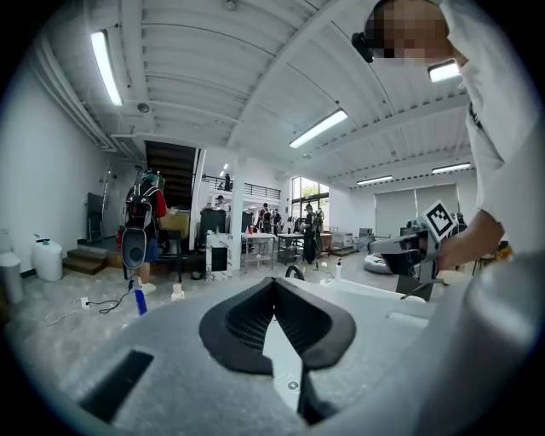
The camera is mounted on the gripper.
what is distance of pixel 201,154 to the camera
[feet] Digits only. 9.0
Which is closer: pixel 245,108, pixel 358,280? pixel 245,108
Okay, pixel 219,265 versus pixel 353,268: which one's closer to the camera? pixel 219,265
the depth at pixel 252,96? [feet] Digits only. 4.6
